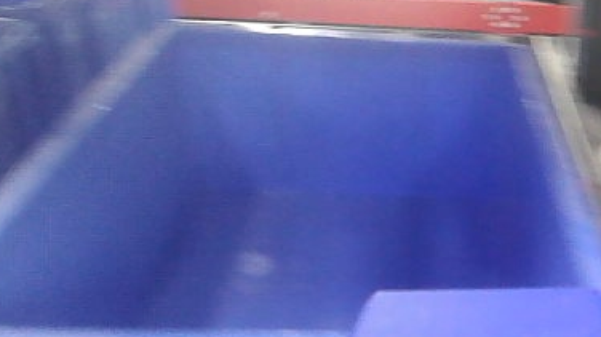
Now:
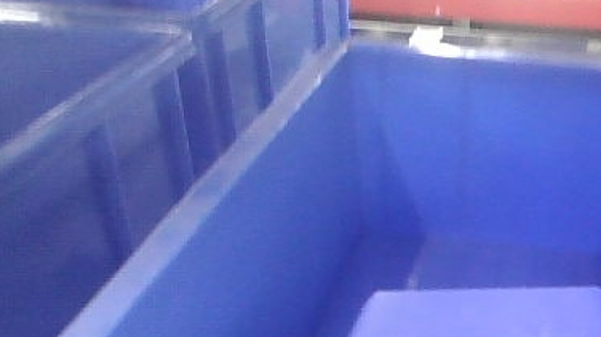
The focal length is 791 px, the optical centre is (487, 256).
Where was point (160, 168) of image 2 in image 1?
[6, 141]
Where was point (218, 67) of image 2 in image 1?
[55, 54]
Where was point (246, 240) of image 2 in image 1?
[95, 181]
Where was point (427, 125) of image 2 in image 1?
[249, 96]
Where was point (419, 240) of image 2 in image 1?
[251, 196]
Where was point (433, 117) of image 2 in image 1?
[254, 88]
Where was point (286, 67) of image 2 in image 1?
[116, 50]
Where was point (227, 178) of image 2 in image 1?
[75, 129]
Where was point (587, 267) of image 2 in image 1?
[396, 209]
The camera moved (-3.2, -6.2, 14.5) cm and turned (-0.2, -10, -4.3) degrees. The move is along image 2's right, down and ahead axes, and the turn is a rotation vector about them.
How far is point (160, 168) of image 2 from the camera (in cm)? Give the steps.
In image 1: (6, 141)
Lens distortion: small
Without the rotation = (6, 141) rotated by (0.2, 10, 4.3) degrees = (187, 120)
Parallax in y = 120 − 168 = -48 px
Pixels from centre = 120 − 256 = -136 px
Depth = (focal length × move down − pixels from centre × move ahead) / parallax = (791 × (-6.2) − (-136) × 14.5) / (-48) = (-4904.2 − (-1972)) / (-48) = -2932.2 / (-48) = 61.1 cm
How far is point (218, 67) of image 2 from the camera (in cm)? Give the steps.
In image 1: (55, 54)
Lens distortion: small
Without the rotation = (55, 54) rotated by (0.2, 10, 4.3) degrees = (235, 41)
Parallax in y = 41 − 67 = -26 px
Pixels from centre = 41 − 256 = -215 px
Depth = (focal length × move down − pixels from centre × move ahead) / parallax = (791 × (-6.2) − (-215) × 14.5) / (-26) = (-4904.2 − (-3117.5)) / (-26) = -1786.7 / (-26) = 68.7 cm
